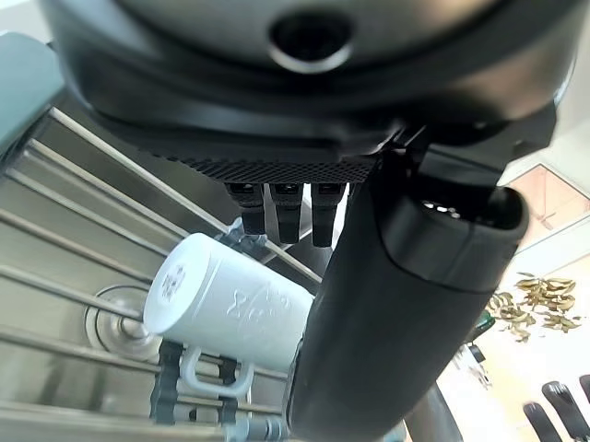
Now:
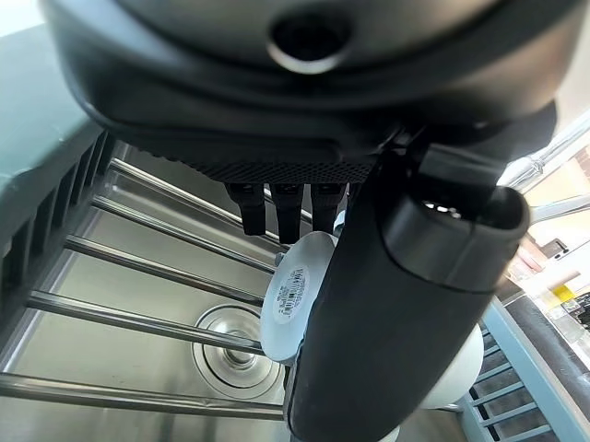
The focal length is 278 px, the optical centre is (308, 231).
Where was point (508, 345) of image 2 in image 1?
hidden
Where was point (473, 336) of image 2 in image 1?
[295, 320]
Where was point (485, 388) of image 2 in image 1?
hidden
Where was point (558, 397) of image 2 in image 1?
hidden
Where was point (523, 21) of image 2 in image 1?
on the gripper
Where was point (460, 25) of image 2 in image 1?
on the gripper
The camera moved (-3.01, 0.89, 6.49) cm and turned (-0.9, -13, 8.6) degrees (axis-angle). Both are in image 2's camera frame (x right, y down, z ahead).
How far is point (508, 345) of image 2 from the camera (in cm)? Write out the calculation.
In image 1: hidden, so can't triangulate
Depth ≈ 24.6 cm
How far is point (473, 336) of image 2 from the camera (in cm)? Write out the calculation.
In image 1: (295, 320)
Lens distortion: small
With the camera's turn undone = (295, 320) rotated by (0.9, 13, -8.6) degrees = (372, 313)
Disparity in x = 372 − 473 = -101 px
Pixels from centre = 372 − 308 = 64 px
Depth = (focal length × move right − pixels from centre × move ahead) / disparity = (278 × (-3.01) − 64 × 6.49) / (-101) = (-836.78 − 415.36) / (-101) = -1252.14 / (-101) = 12.4 cm
